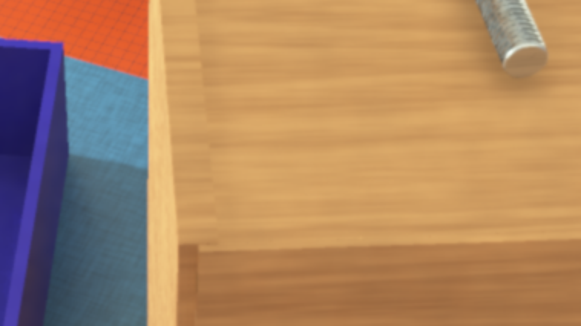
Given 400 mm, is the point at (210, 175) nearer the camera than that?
no
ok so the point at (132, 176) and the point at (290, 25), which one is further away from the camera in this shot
The point at (132, 176) is further.
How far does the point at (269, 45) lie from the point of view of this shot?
680 mm from the camera.
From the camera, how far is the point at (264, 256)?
Somewhere near 604 mm.
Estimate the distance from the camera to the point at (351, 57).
It's 679 mm away.
